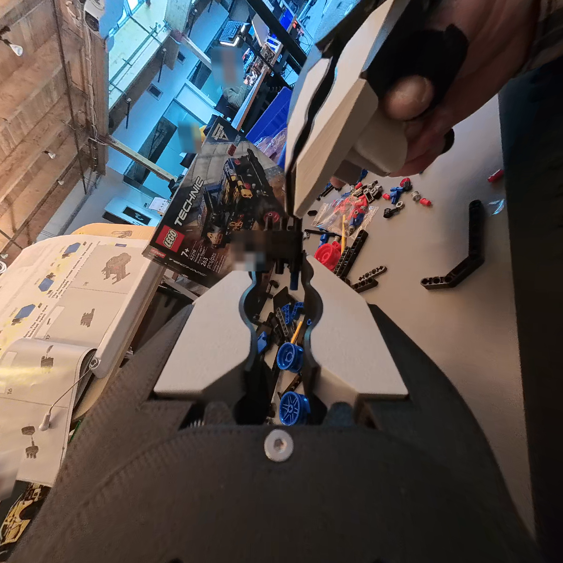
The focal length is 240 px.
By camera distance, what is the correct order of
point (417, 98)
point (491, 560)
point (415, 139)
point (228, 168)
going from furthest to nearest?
point (228, 168) → point (415, 139) → point (417, 98) → point (491, 560)

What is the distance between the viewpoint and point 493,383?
0.140 m

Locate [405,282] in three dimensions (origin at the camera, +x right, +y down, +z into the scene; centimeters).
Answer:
(11.2, 0.1, 21.3)

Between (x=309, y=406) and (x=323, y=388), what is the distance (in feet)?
0.603

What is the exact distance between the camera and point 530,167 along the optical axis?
158 millimetres

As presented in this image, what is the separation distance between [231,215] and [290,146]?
0.273m

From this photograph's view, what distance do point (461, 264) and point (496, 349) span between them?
0.062 metres

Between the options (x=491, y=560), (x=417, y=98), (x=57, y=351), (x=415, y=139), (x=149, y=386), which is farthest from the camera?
(x=57, y=351)

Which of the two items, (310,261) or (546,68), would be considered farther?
(546,68)

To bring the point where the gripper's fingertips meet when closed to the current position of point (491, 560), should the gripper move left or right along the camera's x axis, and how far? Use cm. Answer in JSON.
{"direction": "right", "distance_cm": 3.2}

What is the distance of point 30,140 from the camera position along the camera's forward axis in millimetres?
4366

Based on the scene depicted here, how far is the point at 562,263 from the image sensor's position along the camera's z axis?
125mm

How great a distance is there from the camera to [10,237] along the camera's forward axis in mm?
4947

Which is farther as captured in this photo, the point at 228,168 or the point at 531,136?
the point at 228,168

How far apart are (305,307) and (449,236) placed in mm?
165

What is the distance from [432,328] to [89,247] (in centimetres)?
56.2

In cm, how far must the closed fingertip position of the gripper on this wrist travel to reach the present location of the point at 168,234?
24.4

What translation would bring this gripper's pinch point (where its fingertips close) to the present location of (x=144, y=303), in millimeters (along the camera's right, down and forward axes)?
(-224, 52, 232)

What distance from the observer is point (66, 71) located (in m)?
3.807

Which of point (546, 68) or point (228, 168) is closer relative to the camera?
point (546, 68)

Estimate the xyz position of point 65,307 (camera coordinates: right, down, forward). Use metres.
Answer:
(-0.348, 0.042, 0.381)

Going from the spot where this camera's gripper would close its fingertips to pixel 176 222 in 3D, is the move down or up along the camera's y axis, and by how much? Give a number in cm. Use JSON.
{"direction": "up", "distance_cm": 7.0}

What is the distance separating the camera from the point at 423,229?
0.222 metres

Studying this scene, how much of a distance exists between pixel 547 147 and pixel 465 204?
0.177 ft

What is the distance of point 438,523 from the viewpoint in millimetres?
39

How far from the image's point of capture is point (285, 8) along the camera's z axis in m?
3.776

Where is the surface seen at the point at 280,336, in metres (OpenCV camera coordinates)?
(-0.002, 0.072, 0.311)
